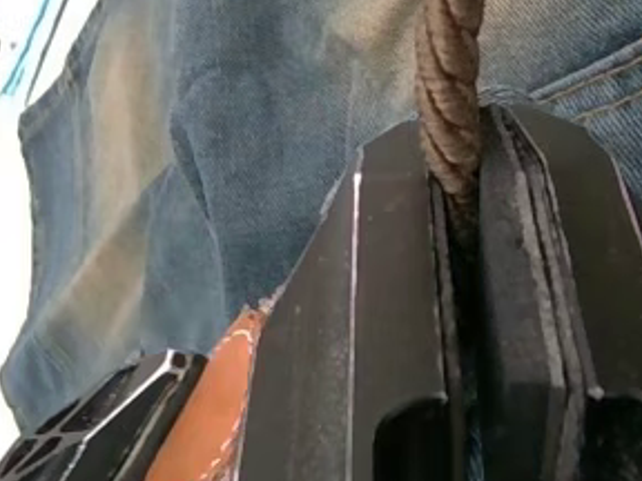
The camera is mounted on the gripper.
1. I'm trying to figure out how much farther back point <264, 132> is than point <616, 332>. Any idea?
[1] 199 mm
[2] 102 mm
[1] 199 mm
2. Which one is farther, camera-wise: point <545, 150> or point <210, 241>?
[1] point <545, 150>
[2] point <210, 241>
[2] point <210, 241>
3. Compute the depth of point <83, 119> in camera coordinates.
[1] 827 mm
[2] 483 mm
[2] 483 mm
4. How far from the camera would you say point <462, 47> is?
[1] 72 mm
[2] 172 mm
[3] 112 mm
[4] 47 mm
[1] 72 mm
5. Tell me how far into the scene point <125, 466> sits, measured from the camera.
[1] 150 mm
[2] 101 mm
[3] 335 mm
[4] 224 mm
[1] 150 mm
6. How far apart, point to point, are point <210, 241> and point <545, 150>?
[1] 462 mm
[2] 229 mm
[2] 229 mm
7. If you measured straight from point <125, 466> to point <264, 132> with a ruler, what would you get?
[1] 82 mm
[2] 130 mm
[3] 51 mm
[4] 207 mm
[2] 130 mm
